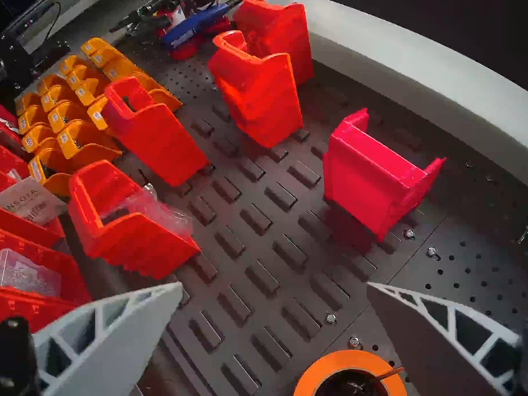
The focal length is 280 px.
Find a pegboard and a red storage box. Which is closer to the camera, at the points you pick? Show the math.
Pegboard: at (286, 260), depth: about 37.5 cm
Red storage box: at (256, 86), depth: about 33.7 cm
Compare the depths: 33.7 < 37.5
Answer: red storage box
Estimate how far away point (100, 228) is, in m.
0.254
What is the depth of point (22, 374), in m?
0.041
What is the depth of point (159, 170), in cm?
40.8
